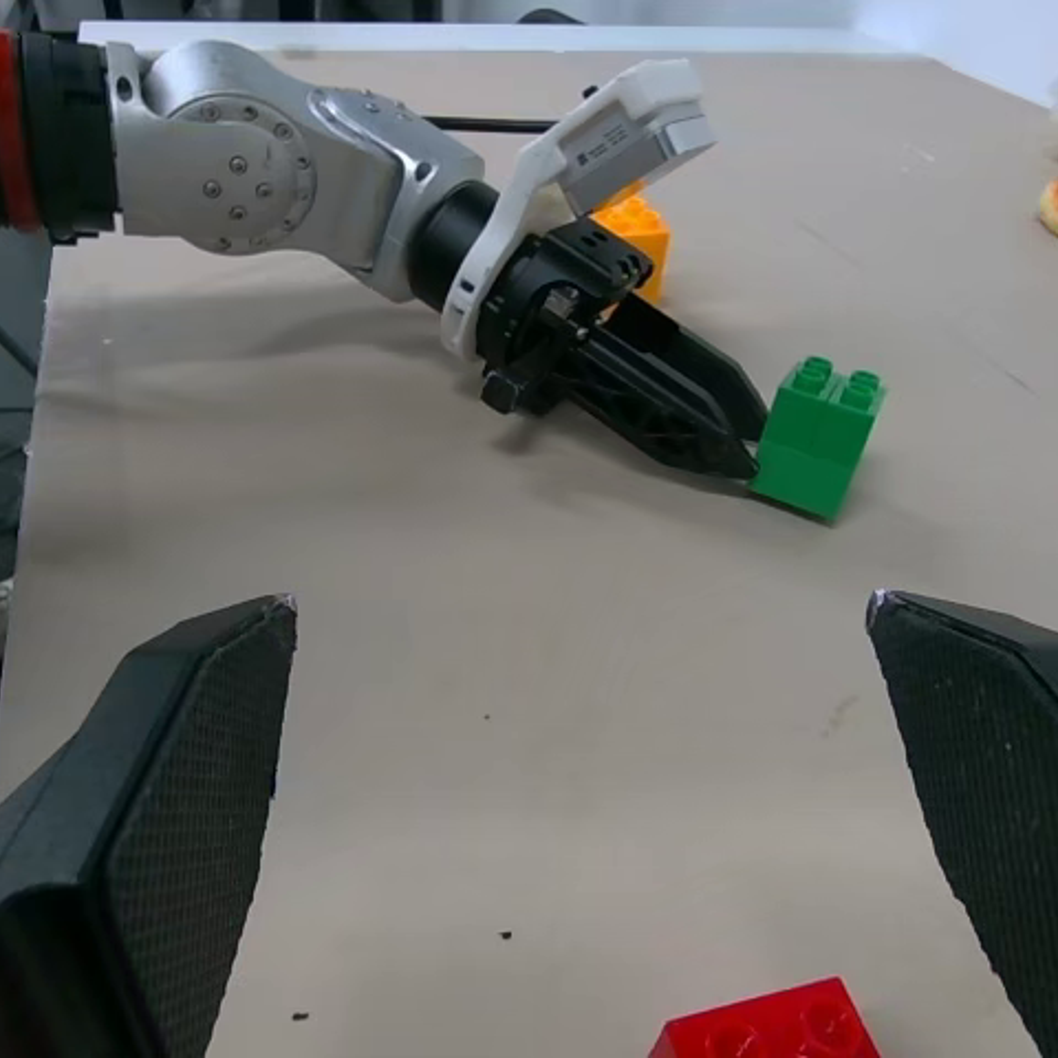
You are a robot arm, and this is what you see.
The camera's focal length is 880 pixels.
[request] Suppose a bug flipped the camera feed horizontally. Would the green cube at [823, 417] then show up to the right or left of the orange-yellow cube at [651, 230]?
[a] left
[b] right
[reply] a
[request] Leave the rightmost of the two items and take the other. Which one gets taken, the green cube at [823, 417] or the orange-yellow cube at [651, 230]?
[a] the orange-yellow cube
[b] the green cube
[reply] a
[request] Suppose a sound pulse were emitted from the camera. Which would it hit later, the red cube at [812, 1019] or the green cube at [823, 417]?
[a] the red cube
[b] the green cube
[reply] b
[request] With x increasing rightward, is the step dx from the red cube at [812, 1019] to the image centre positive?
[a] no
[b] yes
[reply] a
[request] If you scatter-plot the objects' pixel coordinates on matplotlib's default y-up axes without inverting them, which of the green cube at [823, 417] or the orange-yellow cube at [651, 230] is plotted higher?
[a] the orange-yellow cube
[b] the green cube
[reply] b
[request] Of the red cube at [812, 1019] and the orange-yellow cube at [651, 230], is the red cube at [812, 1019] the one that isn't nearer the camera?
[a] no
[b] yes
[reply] a
